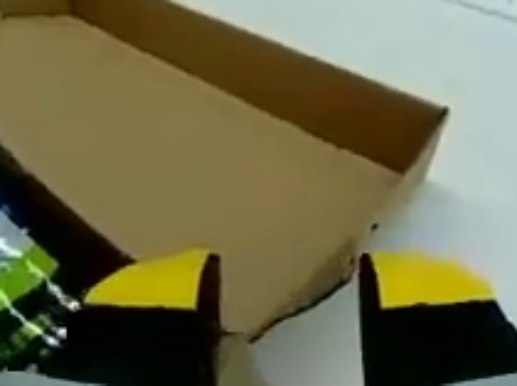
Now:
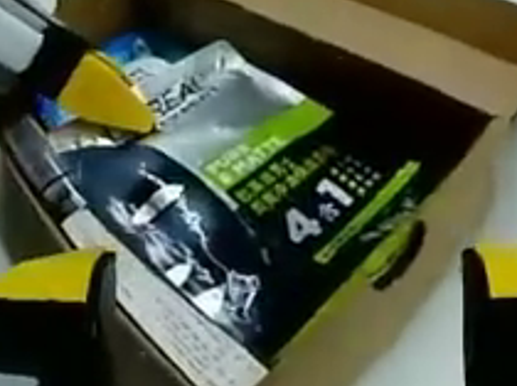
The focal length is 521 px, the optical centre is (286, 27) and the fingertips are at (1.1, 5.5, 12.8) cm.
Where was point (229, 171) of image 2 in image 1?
out of view
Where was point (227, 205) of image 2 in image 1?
out of view
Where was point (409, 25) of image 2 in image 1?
[233, 103]
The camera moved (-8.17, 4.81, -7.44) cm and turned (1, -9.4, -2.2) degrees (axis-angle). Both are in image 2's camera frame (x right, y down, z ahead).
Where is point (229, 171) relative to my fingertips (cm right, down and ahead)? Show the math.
Match in image 1: out of view, so can't triangulate
Depth by eye ≈ 22.1 cm
Right of the camera ≈ -2.5 cm
Down from the camera ≈ 6.3 cm
From the fingertips = (right, down, depth) - fingertips = (-2.5, 6.3, 22.1) - (1.1, 5.5, 12.8) = (-3.6, 0.8, 9.3) cm
Would closing now pinch that exact spot? no
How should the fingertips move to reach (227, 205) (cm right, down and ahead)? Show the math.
Match in image 1: out of view, so can't triangulate
Depth by eye ≈ 20.6 cm
Right of the camera ≈ -2.4 cm
Down from the camera ≈ 7.4 cm
From the fingertips = (right, down, depth) - fingertips = (-2.4, 7.4, 20.6) - (1.1, 5.5, 12.8) = (-3.5, 1.9, 7.8) cm
Would closing now pinch that exact spot? no
